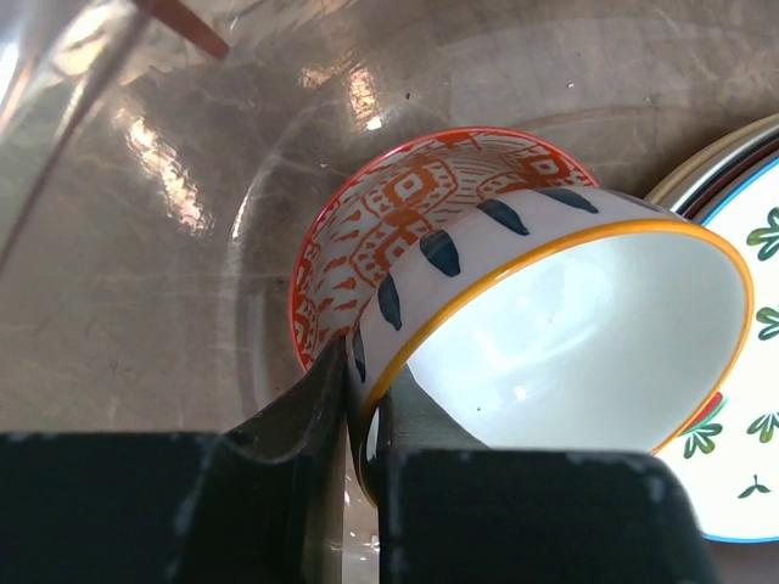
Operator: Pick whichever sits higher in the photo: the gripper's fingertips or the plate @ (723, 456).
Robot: The gripper's fingertips are higher in the photo.
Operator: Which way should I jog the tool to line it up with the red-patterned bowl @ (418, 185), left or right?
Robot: The answer is right.
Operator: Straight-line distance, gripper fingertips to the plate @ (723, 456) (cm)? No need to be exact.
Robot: 20 cm away.
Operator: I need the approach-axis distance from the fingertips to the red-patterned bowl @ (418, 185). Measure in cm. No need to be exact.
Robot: Around 7 cm to go.
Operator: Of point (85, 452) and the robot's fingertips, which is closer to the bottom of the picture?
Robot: Point (85, 452) is closer to the bottom edge than the robot's fingertips.
